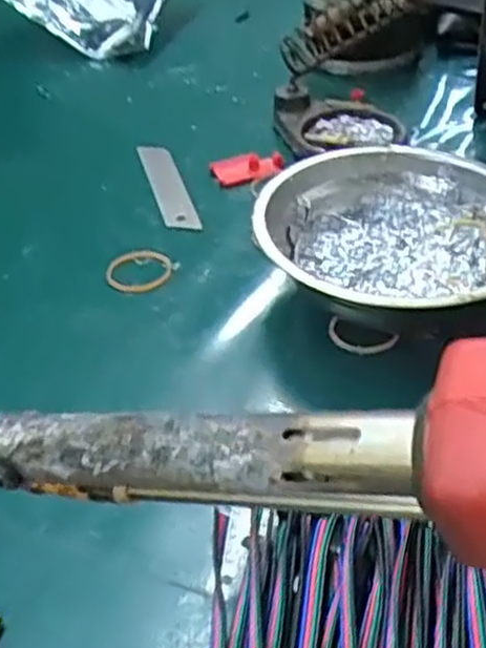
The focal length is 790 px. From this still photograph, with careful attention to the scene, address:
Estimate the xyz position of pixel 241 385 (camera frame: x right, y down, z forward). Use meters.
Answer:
(0.000, 0.028, 0.358)

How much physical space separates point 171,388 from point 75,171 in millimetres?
213

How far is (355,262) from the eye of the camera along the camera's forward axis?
373mm

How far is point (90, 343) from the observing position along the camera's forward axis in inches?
14.77

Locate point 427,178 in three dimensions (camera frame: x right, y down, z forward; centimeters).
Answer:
(9.3, -7.4, 39.5)

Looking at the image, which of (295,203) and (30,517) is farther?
(295,203)

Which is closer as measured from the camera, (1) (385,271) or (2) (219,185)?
(1) (385,271)

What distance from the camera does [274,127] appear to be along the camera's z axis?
0.52 metres

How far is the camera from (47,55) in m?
0.65

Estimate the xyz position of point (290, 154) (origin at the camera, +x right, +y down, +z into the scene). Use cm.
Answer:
(3.0, -10.4, 49.3)

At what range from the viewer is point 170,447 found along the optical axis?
131 mm

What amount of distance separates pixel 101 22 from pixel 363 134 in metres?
0.31

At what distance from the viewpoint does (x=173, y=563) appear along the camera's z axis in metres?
0.27

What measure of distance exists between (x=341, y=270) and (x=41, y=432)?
24.3 cm

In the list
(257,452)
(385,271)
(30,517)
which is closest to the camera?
(257,452)

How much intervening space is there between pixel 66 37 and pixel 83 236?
28.4 cm

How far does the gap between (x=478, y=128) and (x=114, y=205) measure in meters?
0.24

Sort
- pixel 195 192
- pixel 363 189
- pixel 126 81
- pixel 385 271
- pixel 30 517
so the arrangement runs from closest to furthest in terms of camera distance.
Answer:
pixel 30 517
pixel 385 271
pixel 363 189
pixel 195 192
pixel 126 81

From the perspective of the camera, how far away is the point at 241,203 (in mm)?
449

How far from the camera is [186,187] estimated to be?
1.522 ft

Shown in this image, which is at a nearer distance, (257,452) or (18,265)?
(257,452)

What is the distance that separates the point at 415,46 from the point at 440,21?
0.03 metres

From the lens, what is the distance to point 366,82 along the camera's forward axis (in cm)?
56.5
